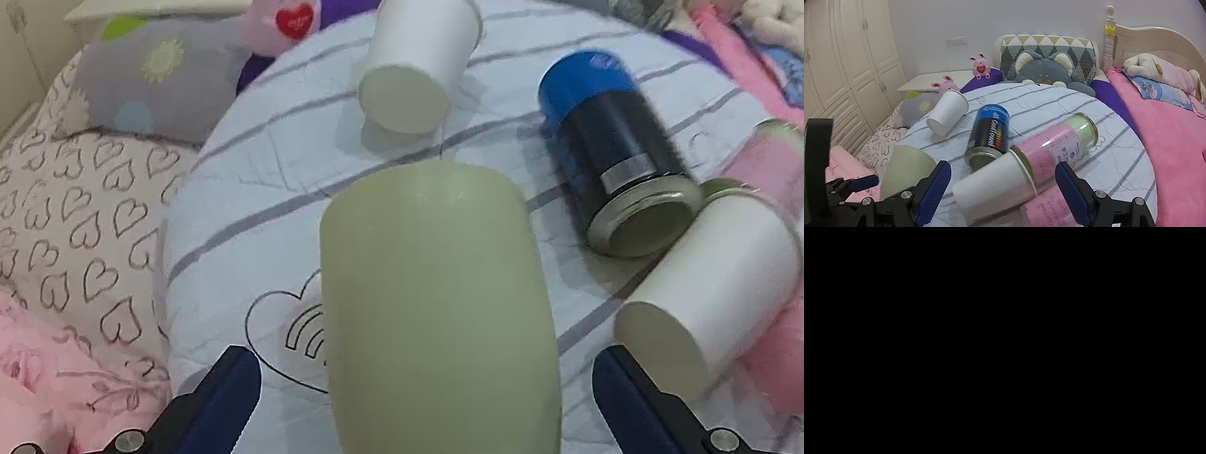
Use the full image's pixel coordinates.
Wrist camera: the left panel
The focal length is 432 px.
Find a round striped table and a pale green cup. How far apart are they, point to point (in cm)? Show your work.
Round striped table: at (267, 216), depth ~ 20.6 cm
Pale green cup: at (441, 350), depth ~ 10.6 cm
Gap in the image plane ~ 9.1 cm
Depth gap = 20.6 - 10.6 = 10.0 cm
Distance = sqrt(gap in the image plane**2 + depth gap**2) = sqrt(9.1**2 + 10.0**2) = 13.5 cm
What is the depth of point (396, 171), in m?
0.129
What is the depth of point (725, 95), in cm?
35.6
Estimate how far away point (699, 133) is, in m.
0.304
